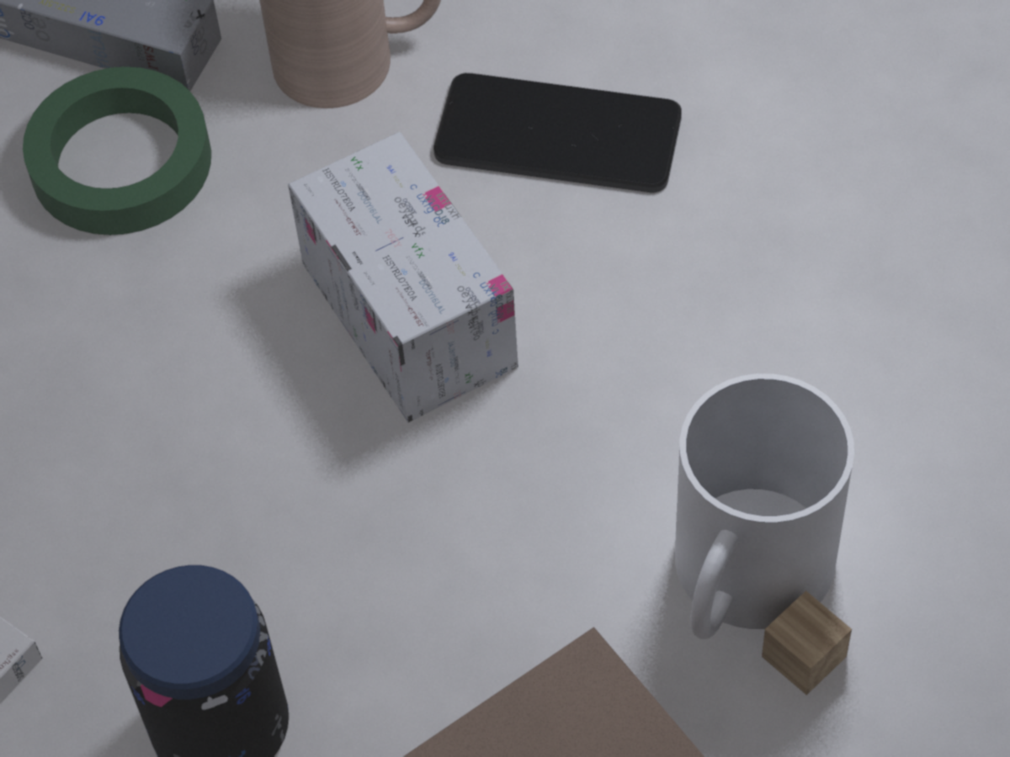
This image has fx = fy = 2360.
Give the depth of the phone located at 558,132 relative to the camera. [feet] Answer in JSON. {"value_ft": 4.6}
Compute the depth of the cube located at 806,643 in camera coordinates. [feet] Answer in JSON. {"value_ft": 3.9}
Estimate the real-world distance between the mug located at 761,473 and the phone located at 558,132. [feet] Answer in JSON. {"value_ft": 0.9}
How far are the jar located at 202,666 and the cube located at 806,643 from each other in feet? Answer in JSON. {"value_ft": 1.0}
